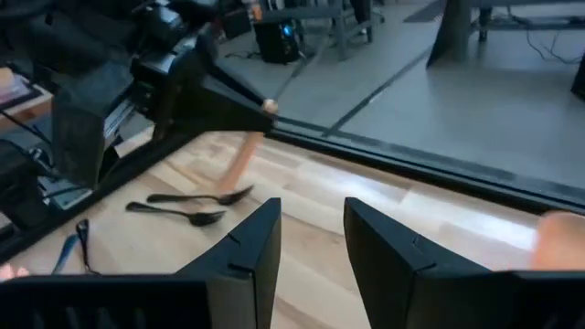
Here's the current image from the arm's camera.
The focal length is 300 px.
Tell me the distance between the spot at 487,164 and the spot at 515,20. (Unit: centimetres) 170.0 centimetres or so.
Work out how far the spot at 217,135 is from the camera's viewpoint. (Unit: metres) About 0.635 metres from the camera.
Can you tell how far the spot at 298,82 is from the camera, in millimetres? It's about 3073 millimetres away.
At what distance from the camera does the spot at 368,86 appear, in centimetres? Close to 266.6 centimetres.
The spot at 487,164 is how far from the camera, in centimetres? 159.1 centimetres, roughly.
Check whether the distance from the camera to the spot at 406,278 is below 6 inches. yes
